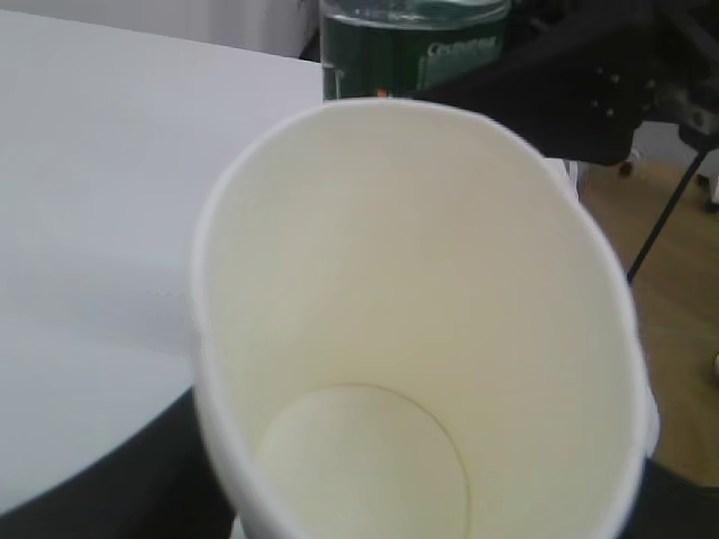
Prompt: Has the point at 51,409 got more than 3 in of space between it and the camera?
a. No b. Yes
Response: b

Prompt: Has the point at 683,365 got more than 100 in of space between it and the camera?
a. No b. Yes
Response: a

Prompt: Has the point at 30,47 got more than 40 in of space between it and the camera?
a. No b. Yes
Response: a

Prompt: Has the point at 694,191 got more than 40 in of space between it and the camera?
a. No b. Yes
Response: b

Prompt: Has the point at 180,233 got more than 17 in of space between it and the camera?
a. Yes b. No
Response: b

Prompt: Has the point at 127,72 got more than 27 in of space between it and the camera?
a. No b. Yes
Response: a

